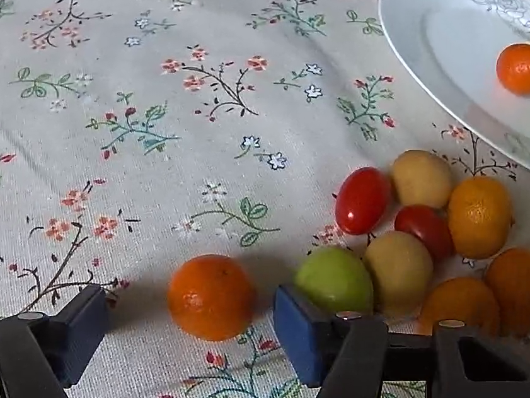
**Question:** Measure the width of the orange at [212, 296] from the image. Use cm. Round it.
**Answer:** 3

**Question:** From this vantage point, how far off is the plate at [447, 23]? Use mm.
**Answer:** 271

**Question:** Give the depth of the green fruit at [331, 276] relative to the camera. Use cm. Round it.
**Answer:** 15

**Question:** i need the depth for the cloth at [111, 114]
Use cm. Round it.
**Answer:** 22

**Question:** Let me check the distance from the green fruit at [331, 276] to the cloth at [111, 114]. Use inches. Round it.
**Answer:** 5

